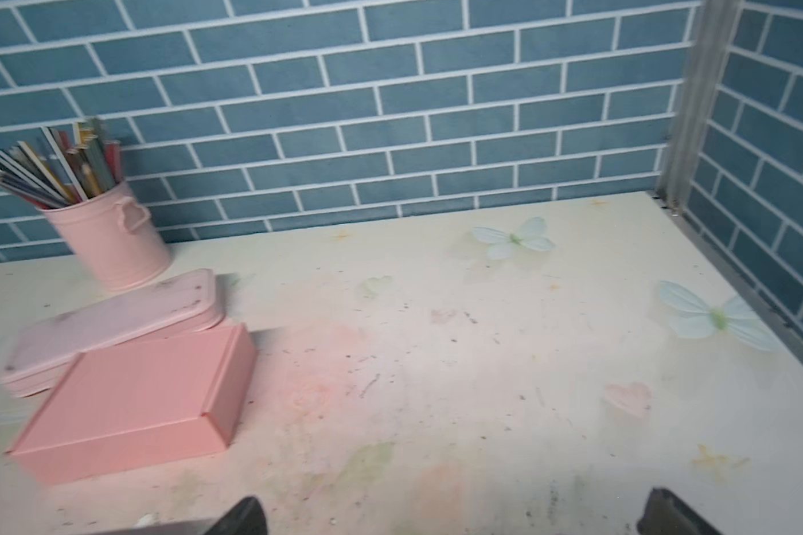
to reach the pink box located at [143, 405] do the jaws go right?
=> no
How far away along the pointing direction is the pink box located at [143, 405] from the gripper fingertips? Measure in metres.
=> about 0.186 m
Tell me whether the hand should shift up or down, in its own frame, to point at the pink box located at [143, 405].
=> down
